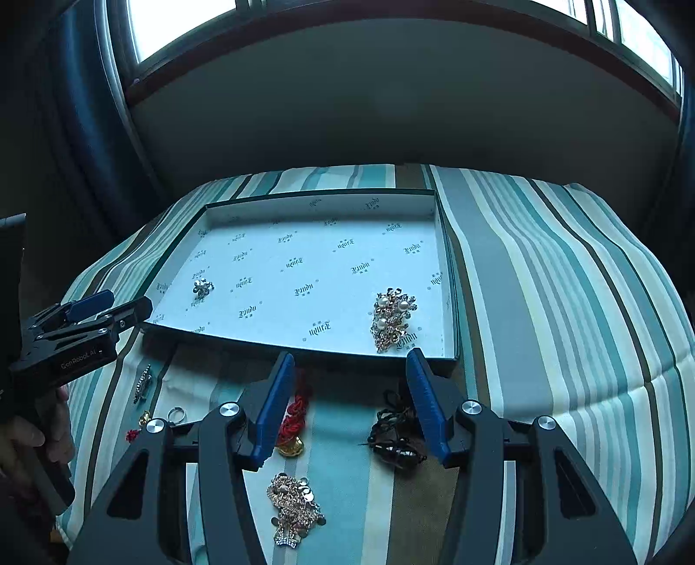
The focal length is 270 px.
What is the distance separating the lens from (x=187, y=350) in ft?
0.731

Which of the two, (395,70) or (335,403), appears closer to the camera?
(335,403)

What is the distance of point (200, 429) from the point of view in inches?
2.47

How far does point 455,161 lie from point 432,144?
82 millimetres

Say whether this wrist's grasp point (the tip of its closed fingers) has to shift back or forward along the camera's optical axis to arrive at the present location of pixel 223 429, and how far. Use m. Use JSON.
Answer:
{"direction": "back", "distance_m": 0.065}

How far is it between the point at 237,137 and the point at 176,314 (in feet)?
2.070

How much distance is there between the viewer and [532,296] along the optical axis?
0.218 m

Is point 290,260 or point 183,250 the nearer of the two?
point 290,260

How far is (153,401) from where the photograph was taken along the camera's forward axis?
7.37 inches

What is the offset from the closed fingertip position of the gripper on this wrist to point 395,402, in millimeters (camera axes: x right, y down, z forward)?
(27, 36, 36)

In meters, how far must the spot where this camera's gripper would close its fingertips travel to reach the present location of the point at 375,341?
0.081

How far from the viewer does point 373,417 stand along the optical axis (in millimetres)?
171

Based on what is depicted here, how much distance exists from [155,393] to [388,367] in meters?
0.221

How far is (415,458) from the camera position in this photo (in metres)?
0.138

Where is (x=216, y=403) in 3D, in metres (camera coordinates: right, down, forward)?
(-0.112, 0.091, 0.185)

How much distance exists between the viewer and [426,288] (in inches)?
9.36

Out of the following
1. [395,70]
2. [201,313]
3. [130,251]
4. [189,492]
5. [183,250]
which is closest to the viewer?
[189,492]

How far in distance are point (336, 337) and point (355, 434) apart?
0.080m

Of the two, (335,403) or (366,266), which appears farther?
(366,266)

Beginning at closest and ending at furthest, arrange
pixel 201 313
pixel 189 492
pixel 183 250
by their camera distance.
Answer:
pixel 189 492 < pixel 201 313 < pixel 183 250

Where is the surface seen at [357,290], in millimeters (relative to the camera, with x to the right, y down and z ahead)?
(4, -1, 246)

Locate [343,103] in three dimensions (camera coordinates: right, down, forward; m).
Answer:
(-0.023, -0.477, 0.553)

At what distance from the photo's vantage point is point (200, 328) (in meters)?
0.238

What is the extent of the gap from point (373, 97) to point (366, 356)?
0.639 metres

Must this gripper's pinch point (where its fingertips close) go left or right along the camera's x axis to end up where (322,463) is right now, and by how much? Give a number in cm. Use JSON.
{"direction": "left", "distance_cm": 2.1}

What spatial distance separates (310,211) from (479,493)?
1.099 feet

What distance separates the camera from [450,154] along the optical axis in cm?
62.0
